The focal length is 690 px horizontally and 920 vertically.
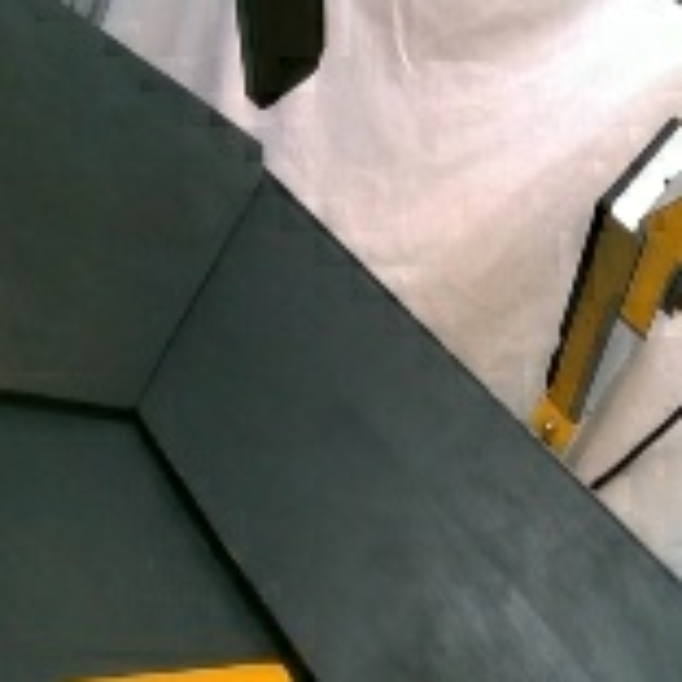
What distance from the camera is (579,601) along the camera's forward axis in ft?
1.338

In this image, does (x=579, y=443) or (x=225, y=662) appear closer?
(x=225, y=662)

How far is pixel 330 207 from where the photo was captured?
0.727m

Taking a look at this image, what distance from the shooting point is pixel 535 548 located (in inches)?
16.83

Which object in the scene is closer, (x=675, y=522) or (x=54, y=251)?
(x=54, y=251)

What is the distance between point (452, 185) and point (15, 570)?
45.5 cm

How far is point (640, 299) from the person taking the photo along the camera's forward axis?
0.106m

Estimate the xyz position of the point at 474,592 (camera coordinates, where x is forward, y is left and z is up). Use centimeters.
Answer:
(41.2, -8.1, -11.4)

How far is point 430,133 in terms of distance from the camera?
26.91 inches

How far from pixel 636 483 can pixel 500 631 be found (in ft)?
0.638

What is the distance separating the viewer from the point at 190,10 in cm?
86.2

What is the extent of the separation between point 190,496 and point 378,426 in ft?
0.431

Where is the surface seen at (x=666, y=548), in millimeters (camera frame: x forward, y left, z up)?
(507, -248, -118)

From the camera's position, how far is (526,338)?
583 millimetres

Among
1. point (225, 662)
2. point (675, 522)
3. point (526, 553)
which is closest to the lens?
point (225, 662)

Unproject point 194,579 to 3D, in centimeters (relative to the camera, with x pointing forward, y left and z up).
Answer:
(40.6, 8.6, -10.5)

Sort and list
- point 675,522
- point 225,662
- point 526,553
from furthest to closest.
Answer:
point 675,522 → point 526,553 → point 225,662

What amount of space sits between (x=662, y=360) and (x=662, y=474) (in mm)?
68

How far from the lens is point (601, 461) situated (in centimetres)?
54.7

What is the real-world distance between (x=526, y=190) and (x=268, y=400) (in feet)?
0.900

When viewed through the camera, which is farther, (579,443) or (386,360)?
(579,443)

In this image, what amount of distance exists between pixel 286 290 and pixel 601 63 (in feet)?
1.045

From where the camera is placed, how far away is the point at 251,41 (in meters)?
0.149
